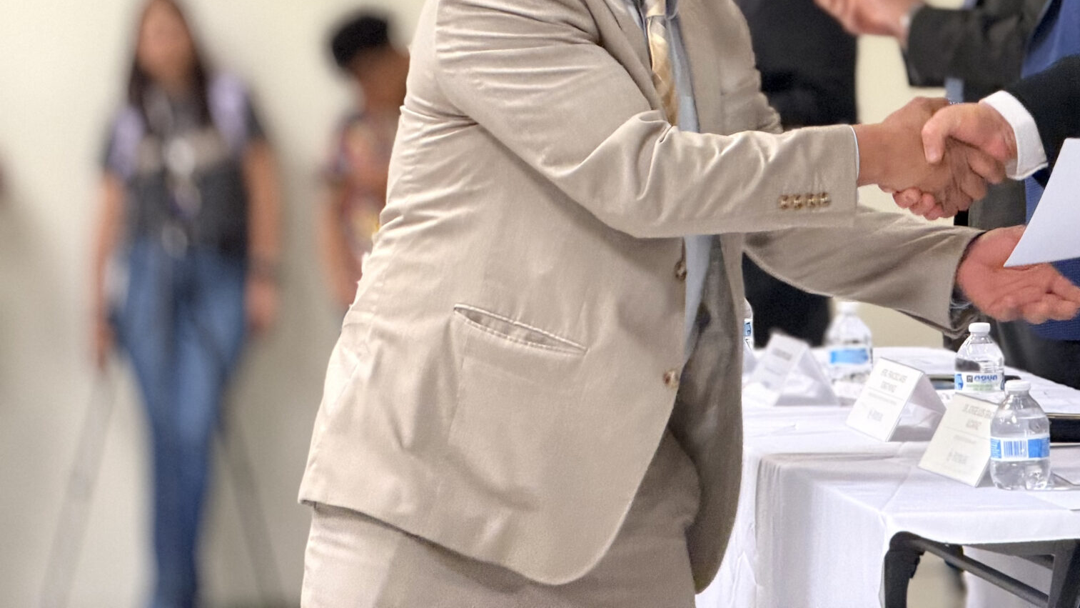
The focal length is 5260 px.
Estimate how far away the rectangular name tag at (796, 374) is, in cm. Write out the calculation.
Endpoints: (744, 395), (836, 396)
True size ≈ 12.6 cm
Apparent size = √((836 − 744)² + (396 − 395)²) = 92 px
Depth = focal length × true size ÷ apparent size = 5260 × 12.6 ÷ 92 = 720.4 cm
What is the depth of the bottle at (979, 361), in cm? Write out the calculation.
Endpoints: (979, 321), (979, 393)
True size ≈ 9.4 cm
Apparent size = 393 − 321 = 72 px
Depth = focal length × true size ÷ apparent size = 5260 × 9.4 ÷ 72 = 686.7 cm
